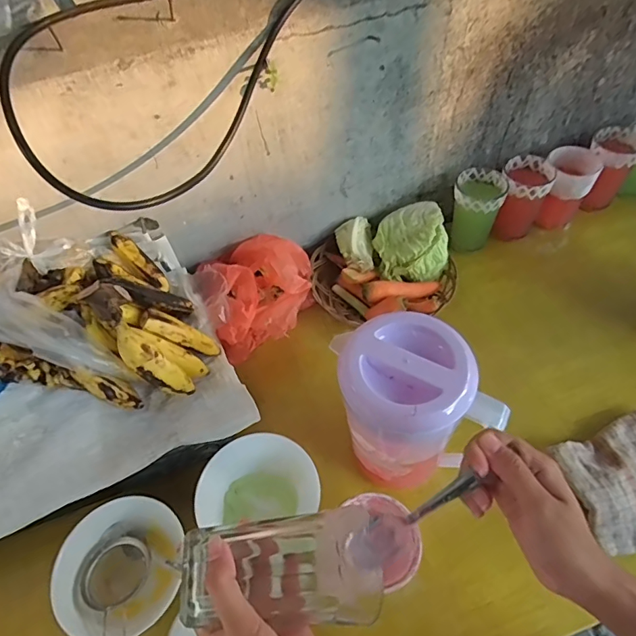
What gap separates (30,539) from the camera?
0.592m

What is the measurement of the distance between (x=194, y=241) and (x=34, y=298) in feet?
0.793

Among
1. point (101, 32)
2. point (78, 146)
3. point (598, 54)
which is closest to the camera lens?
point (101, 32)

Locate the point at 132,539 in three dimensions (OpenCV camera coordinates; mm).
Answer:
(-222, 266, 571)

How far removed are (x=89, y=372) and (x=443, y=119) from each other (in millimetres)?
583

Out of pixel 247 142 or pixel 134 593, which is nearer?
pixel 134 593

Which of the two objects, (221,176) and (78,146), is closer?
(78,146)

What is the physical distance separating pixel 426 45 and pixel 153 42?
0.327 metres

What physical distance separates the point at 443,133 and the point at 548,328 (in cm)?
32.9

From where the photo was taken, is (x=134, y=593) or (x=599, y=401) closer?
(x=134, y=593)

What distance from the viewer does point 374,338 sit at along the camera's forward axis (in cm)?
46.0

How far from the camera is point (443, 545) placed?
0.536 m

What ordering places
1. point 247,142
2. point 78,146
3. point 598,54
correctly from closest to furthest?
point 78,146 < point 247,142 < point 598,54

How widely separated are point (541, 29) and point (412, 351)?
50.3cm

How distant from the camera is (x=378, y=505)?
540mm

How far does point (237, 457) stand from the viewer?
1.983ft

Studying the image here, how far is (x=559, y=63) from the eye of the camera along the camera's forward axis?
0.682 metres

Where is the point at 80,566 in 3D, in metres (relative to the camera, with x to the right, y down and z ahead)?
(-0.268, 0.281, 0.538)

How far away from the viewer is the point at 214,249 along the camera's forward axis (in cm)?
73.6

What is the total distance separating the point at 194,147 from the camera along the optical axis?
0.598m

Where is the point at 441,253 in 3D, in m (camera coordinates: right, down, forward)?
(0.189, -0.099, 0.730)

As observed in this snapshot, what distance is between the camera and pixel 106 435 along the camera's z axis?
52.7 cm

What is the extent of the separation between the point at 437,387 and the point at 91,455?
371 mm
